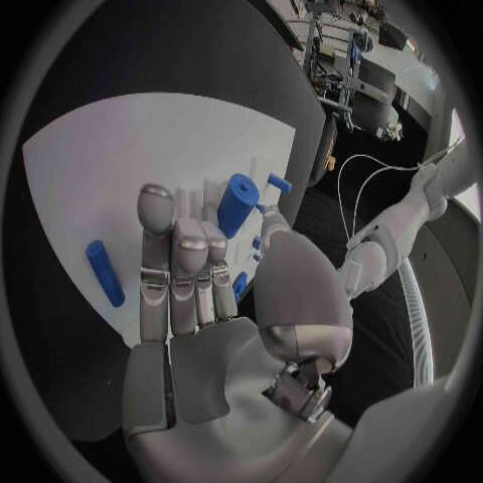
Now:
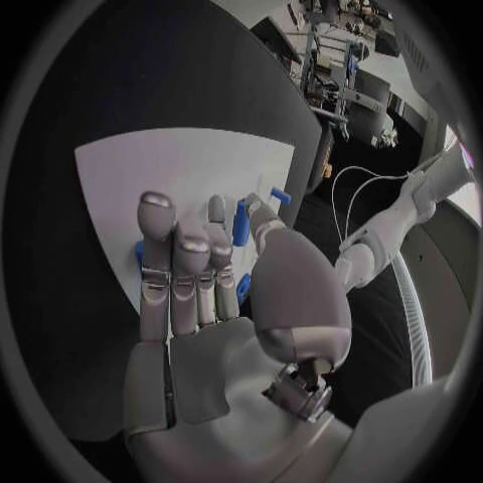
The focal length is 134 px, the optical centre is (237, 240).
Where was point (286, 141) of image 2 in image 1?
[286, 121]
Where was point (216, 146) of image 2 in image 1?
[192, 117]
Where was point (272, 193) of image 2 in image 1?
[269, 181]
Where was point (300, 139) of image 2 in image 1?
[302, 122]
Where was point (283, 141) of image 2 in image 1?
[283, 121]
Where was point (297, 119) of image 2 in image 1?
[298, 98]
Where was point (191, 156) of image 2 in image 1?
[157, 130]
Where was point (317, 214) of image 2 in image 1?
[320, 208]
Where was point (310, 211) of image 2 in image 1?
[313, 204]
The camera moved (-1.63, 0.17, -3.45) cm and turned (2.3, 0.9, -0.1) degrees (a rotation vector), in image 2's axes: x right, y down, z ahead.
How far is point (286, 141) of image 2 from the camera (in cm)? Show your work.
In image 1: (286, 121)
Lens distortion: too large to triangulate
Estimated depth ≈ 24.4 cm
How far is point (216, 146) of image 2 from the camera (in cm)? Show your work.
In image 1: (192, 117)
Lens distortion: too large to triangulate
Estimated depth ≈ 12.4 cm
